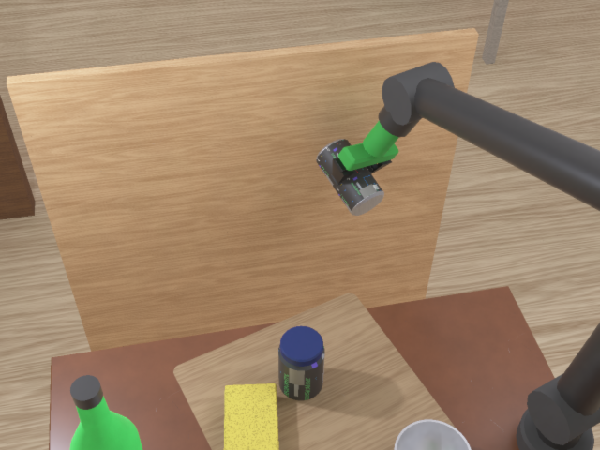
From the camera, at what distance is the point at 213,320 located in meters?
1.675

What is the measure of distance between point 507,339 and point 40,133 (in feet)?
2.650

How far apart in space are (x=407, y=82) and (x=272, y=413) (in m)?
0.510

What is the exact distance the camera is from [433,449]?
3.469ft

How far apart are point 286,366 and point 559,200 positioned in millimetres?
1567

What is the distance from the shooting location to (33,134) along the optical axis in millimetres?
1240

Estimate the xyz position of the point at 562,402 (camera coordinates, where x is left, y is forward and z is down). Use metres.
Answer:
(-0.326, 0.957, 0.220)

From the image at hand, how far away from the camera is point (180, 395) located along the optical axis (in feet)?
3.675

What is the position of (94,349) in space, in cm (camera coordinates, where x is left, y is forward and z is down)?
(44.3, 166.4, 26.8)

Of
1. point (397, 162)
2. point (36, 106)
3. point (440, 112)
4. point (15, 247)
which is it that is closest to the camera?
point (440, 112)

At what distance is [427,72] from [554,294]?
116.7 centimetres

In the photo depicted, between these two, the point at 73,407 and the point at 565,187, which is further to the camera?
the point at 73,407

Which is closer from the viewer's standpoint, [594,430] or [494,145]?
[494,145]

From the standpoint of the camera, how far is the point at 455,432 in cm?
103.6

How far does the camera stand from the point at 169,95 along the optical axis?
1.239 m

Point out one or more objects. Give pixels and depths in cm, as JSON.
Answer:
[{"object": "can", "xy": [355, 185], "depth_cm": 128.2}]

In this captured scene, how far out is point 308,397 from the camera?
1107mm

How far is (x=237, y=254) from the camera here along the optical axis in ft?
5.055
